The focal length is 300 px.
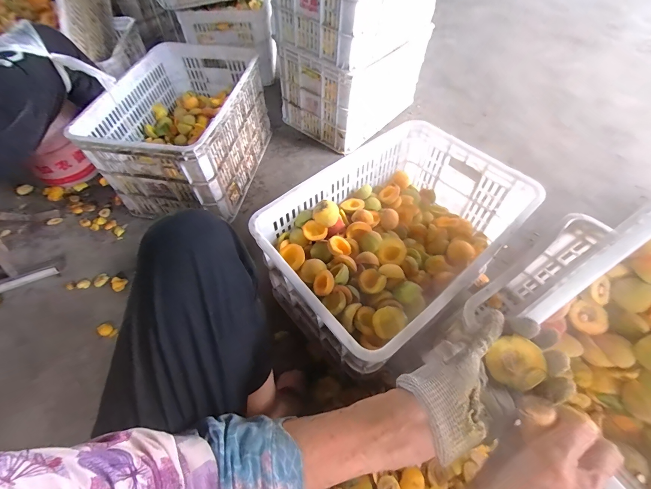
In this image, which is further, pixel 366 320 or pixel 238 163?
pixel 238 163

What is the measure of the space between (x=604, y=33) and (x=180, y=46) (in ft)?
6.263

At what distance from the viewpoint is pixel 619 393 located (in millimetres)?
399

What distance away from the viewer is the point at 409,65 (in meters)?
1.040

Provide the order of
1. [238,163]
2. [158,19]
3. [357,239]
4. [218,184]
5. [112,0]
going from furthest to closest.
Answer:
[158,19] → [112,0] → [238,163] → [218,184] → [357,239]

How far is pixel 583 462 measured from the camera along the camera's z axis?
0.217m

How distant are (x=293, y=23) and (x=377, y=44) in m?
0.248

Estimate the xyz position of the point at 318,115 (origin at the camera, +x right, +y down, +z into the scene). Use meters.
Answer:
(-0.026, -0.459, 1.056)

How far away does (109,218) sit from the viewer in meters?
0.880

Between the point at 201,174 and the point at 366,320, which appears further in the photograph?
the point at 201,174

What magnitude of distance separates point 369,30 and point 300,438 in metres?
0.946

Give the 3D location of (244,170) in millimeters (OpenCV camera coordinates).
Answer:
(-253, -230, 927)

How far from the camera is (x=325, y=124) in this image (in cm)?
104.1

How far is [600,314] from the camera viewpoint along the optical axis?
41.7 centimetres

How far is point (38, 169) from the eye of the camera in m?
0.842

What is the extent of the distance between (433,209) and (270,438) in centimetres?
71.1

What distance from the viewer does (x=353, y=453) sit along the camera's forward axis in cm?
25.3

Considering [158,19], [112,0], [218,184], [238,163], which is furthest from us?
[158,19]

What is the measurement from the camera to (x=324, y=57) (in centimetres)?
85.6

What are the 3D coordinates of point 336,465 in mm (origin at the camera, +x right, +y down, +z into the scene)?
(10, 189, 254)

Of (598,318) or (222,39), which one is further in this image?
(222,39)

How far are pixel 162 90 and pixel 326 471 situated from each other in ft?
3.790

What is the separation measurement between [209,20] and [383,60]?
0.667 m
